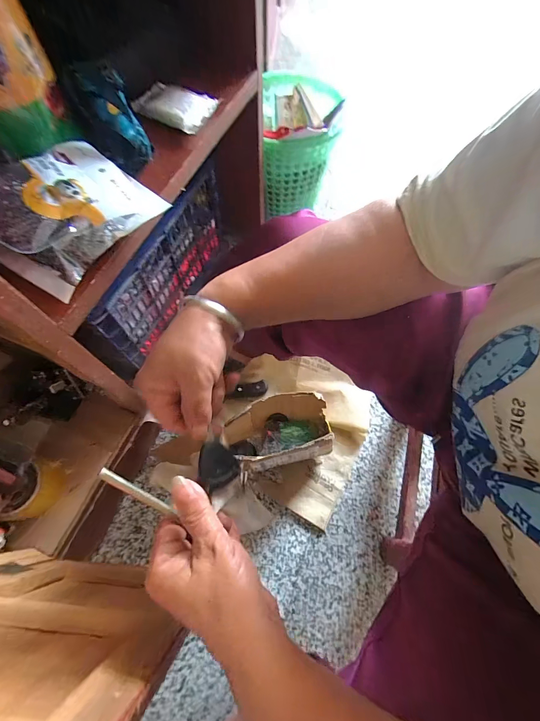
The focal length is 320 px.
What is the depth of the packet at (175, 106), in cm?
47.8
